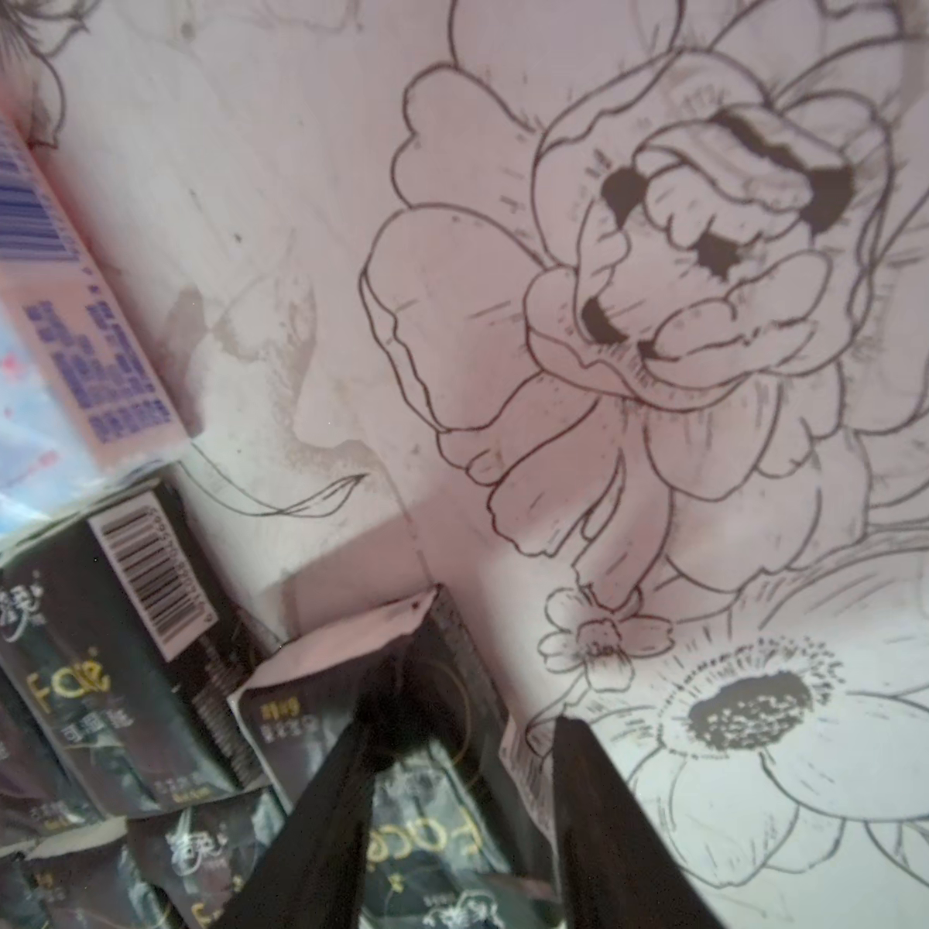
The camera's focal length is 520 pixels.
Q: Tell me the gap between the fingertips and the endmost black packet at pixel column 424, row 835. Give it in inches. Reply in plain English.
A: Straight-line range from the fingertips to the endmost black packet at pixel column 424, row 835: 0.6 in.
